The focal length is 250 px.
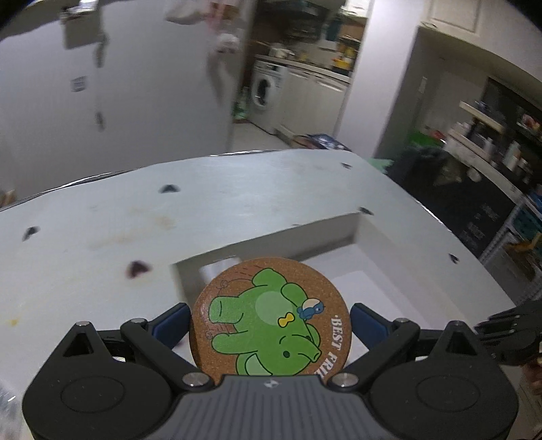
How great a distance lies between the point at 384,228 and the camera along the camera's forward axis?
0.423m

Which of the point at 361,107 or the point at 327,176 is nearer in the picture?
the point at 327,176

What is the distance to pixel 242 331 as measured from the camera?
4.94 inches

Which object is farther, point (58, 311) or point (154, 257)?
point (154, 257)

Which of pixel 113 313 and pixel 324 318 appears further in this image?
pixel 113 313

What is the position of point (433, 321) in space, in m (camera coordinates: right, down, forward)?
(0.217, 0.099, 0.277)

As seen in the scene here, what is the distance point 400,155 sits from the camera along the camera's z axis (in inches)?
21.96

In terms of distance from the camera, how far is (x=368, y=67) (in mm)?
1361

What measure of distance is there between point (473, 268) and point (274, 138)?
249.9 cm

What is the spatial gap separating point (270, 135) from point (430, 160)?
2285mm

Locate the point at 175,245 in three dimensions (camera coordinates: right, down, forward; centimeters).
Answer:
(-12.2, -0.3, 30.9)

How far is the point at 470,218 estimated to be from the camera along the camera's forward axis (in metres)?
1.158

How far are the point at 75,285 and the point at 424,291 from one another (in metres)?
0.436

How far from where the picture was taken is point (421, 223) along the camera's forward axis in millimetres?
467

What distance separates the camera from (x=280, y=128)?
8.048 feet

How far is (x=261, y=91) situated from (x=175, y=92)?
2042 mm

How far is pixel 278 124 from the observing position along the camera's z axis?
2.459 metres

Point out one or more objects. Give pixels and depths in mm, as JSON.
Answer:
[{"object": "coaster", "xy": [271, 315], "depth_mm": 131}]
